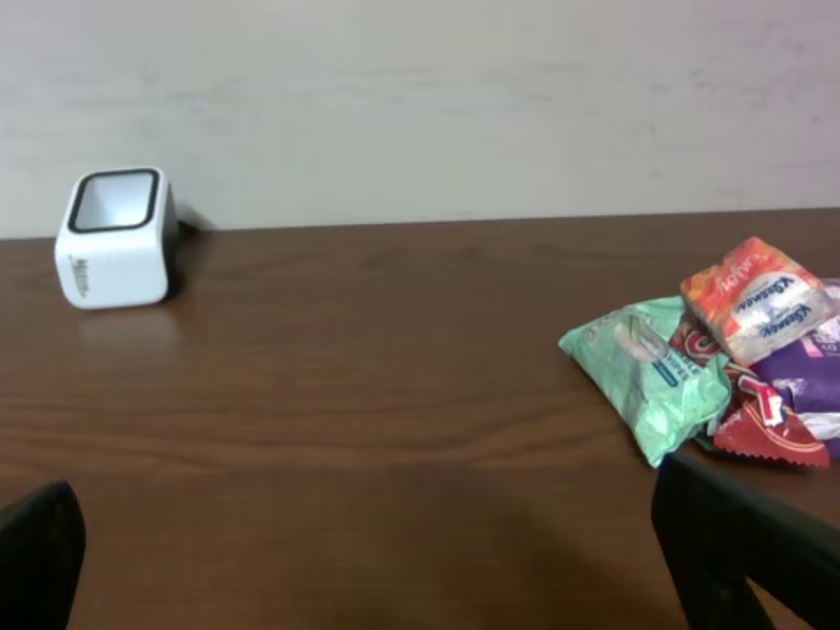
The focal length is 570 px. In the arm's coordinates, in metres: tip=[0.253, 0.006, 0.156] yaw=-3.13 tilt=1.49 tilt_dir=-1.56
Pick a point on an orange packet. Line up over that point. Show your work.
Orange packet: pixel (751, 300)
Where the gripper would land: below the picture
Gap right in the picture ≈ 0.212 m
Gap up in the picture ≈ 0.204 m
Picture right, in the arm's axes = (cos(yaw), sin(yaw)) = (cos(-3.13), sin(-3.13)) = (-1.000, -0.012)
Picture up, in the arm's axes = (-sin(yaw), cos(yaw)) = (0.012, -1.000)
Move = gap right × picture right + gap up × picture up = 0.212 × (-1.000, -0.012) + 0.204 × (0.012, -1.000) = (-0.210, -0.207) m
New position = tip + move = (0.253, 0.006) + (-0.210, -0.207) = (0.043, -0.201) m
Length of the move = √((-0.210)² + (-0.207)²) = 0.295 m
Lined up already (within 0.02 m)? 0.295 ≥ 0.02, so no
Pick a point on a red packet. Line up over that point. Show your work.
Red packet: pixel (769, 429)
Where the gripper would land: below the picture
Gap right in the picture ≈ 0.204 m
Gap up in the picture ≈ 0.153 m
Picture right, in the arm's axes = (cos(yaw), sin(yaw)) = (cos(-3.13), sin(-3.13)) = (-1.000, -0.012)
Picture up, in the arm's axes = (-sin(yaw), cos(yaw)) = (0.012, -1.000)
Move = gap right × picture right + gap up × picture up = 0.204 × (-1.000, -0.012) + 0.153 × (0.012, -1.000) = (-0.202, -0.155) m
New position = tip + move = (0.253, 0.006) + (-0.202, -0.155) = (0.051, -0.149) m
Length of the move = √((-0.202)² + (-0.155)²) = 0.255 m
Lined up already (within 0.02 m)? 0.255 ≥ 0.02, so no
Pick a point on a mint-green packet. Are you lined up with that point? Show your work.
Mint-green packet: pixel (651, 371)
Where the gripper would land: below the picture
Gap right in the picture ≈ 0.163 m
Gap up in the picture ≈ 0.196 m
Picture right, in the arm's axes = (cos(yaw), sin(yaw)) = (cos(-3.13), sin(-3.13)) = (-1.000, -0.012)
Picture up, in the arm's axes = (-sin(yaw), cos(yaw)) = (0.012, -1.000)
Move = gap right × picture right + gap up × picture up = 0.163 × (-1.000, -0.012) + 0.196 × (0.012, -1.000) = (-0.161, -0.198) m
New position = tip + move = (0.253, 0.006) + (-0.161, -0.198) = (0.092, -0.192) m
Length of the move = √((-0.161)² + (-0.198)²) = 0.255 m
Lined up (within 0.02 m)? 0.255 ≥ 0.02, so no
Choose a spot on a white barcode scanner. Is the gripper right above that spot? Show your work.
White barcode scanner: pixel (116, 237)
Where the gripper would land: below the picture
Gap right in the picture ≈ -0.199 m
Gap up in the picture ≈ 0.368 m
Picture right, in the arm's axes = (cos(yaw), sin(yaw)) = (cos(-3.13), sin(-3.13)) = (-1.000, -0.012)
Picture up, in the arm's axes = (-sin(yaw), cos(yaw)) = (0.012, -1.000)
Move = gap right × picture right + gap up × picture up = -0.199 × (-1.000, -0.012) + 0.368 × (0.012, -1.000) = (0.203, -0.366) m
New position = tip + move = (0.253, 0.006) + (0.203, -0.366) = (0.456, -0.360) m
Length of the move = √(0.203² + (-0.366)²) = 0.419 m
Lined up (within 0.02 m)? 0.419 ≥ 0.02, so no
